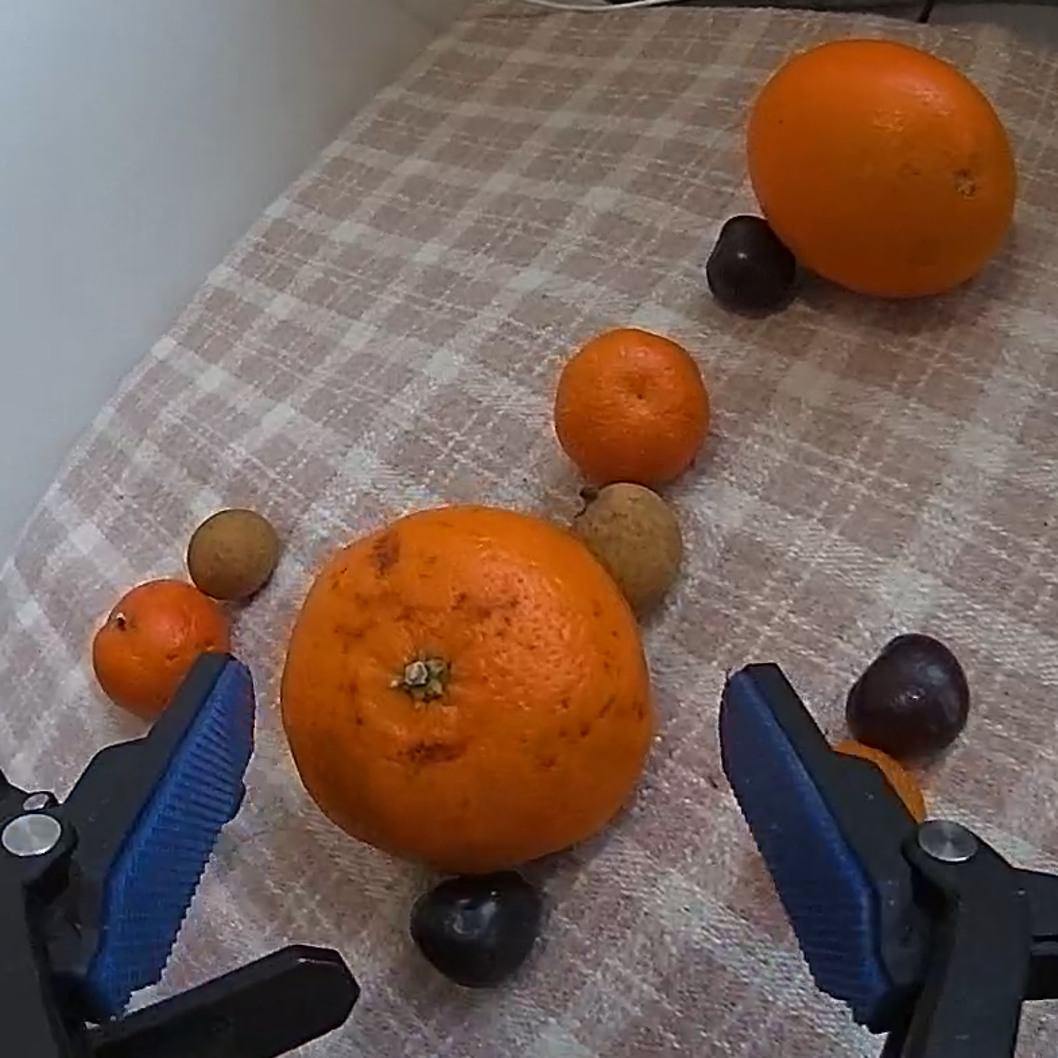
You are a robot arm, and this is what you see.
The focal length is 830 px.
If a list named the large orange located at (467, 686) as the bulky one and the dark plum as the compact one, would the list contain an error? no
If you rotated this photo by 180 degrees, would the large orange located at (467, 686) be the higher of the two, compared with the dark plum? no
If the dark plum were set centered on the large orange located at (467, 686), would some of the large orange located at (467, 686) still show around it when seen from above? yes
